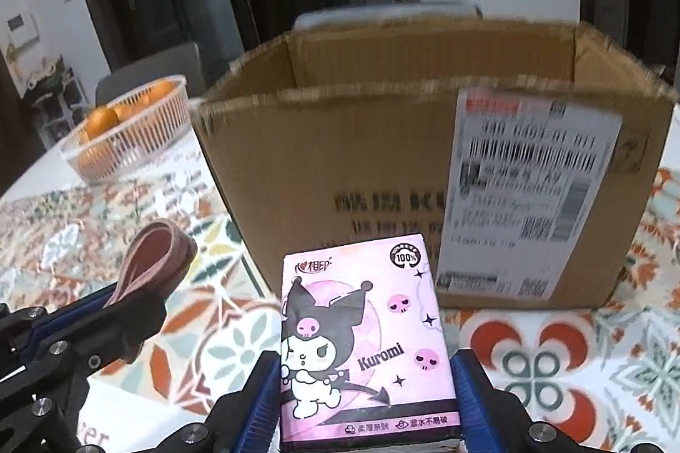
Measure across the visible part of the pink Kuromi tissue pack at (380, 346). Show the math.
Physical size ≈ 4.8 cm
Edge pixels: (281, 356), (444, 340)
Apparent size = sqrt((444 - 281)^2 + (356 - 340)^2) = 164 px
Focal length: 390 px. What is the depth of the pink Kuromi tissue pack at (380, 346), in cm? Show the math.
Depth = focal length * physical size / apparent size = 390 * 4.8 / 164 = 11.4 cm
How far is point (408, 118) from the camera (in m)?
0.150
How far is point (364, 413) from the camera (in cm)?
9.8
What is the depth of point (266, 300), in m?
0.274
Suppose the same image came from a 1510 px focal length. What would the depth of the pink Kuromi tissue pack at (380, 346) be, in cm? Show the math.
Depth = focal length * physical size / apparent size = 1510 * 4.8 / 164 = 44.2 cm
